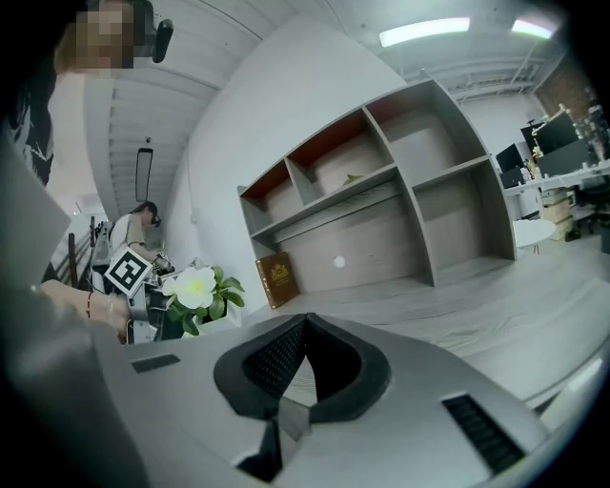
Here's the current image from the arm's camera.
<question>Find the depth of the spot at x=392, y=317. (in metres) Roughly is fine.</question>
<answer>around 0.28 m</answer>
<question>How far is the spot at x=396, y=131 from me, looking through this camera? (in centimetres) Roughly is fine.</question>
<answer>around 38 cm</answer>
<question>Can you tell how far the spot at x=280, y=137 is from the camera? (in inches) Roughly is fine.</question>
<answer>around 25 in</answer>
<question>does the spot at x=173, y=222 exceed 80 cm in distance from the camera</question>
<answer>yes</answer>
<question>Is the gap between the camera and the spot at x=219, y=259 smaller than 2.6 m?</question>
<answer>yes</answer>
